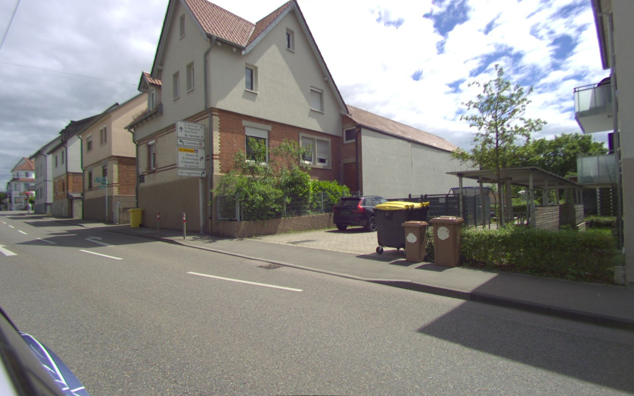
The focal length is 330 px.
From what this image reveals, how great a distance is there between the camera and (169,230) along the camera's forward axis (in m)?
15.5

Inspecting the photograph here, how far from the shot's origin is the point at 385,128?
72.5ft

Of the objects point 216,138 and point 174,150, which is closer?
point 216,138

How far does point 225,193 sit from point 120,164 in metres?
14.8

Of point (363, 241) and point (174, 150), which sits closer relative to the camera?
point (363, 241)

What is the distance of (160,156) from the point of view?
17865mm

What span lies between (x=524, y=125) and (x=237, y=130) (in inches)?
437

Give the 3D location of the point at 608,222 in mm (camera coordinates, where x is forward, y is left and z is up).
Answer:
(19093, -17161, -1473)

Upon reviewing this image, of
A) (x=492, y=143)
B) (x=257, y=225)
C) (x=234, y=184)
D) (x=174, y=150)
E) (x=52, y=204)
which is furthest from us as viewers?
(x=52, y=204)

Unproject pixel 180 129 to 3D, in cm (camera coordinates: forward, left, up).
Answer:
(1354, 543, 268)

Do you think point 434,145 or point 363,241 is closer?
point 363,241

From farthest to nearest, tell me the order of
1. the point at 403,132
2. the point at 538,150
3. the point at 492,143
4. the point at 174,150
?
the point at 403,132 > the point at 174,150 > the point at 492,143 > the point at 538,150

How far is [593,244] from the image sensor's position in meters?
5.82

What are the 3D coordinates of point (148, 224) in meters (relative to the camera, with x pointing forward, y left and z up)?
(18.88, 9.38, -1.53)

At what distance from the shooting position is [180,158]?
1345 cm

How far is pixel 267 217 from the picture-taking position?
13999mm

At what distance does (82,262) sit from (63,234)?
9118 mm

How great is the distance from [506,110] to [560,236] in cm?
395

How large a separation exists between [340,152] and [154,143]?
1081 centimetres

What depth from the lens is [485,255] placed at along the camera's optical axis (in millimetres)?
7178

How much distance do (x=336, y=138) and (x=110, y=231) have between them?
43.7ft

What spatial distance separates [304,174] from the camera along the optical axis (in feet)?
51.6

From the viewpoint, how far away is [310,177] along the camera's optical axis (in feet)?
53.0
